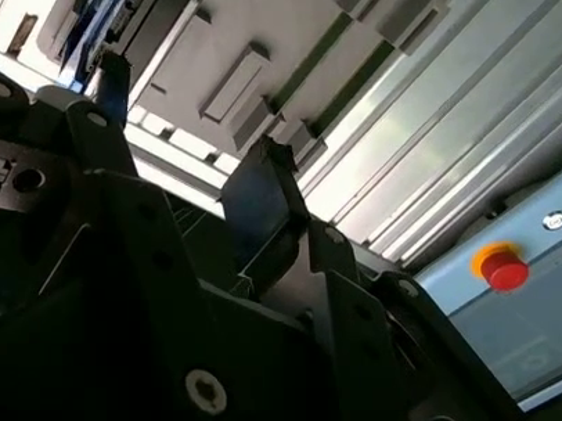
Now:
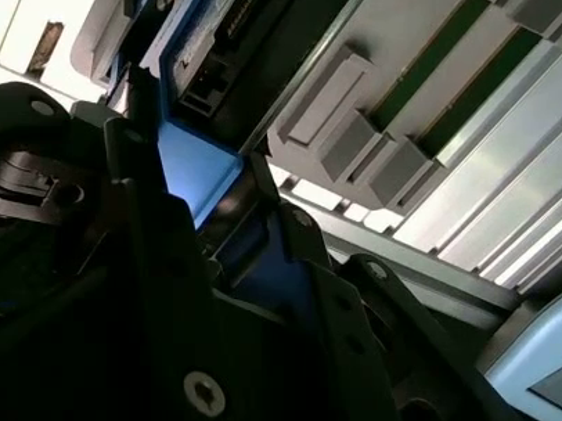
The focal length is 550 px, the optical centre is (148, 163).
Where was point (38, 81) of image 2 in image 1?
[14, 59]
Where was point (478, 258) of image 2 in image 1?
[367, 232]
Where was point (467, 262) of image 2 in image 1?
[358, 235]
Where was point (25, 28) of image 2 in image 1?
[8, 17]
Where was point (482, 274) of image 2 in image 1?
[371, 247]
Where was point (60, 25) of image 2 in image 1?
[35, 17]
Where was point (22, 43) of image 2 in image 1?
[5, 29]
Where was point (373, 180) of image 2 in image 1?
hidden
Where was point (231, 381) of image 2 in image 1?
on the gripper
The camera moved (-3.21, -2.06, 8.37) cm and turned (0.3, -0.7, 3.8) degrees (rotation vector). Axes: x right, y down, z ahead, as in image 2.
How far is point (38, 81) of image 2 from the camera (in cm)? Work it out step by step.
Same point in image 1: (14, 59)
Lens distortion: small
Without the rotation = (14, 59) rotated by (-0.3, 0.7, -3.8) degrees = (15, 71)
Disparity in x = 15 - 38 = -23 px
Pixels from centre = 15 - 148 = -133 px
Depth = (focal length · move right - pixels from centre · move ahead) / disparity = (550 · (-3.21) - (-133) · 8.37) / (-23) = (-1765.5 - (-1113.21)) / (-23) = -652.29 / (-23) = 28.4 cm
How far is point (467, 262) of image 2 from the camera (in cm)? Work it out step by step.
Same point in image 1: (358, 235)
Lens distortion: small
Without the rotation = (358, 235) rotated by (-0.3, 0.7, -3.8) degrees = (370, 224)
Disparity in x = 370 - 467 = -97 px
Pixels from centre = 370 - 148 = 222 px
Depth = (focal length · move right - pixels from centre · move ahead) / disparity = (550 · (-3.21) - 222 · 8.37) / (-97) = (-1765.5 - 1858.14) / (-97) = -3623.64 / (-97) = 37.4 cm
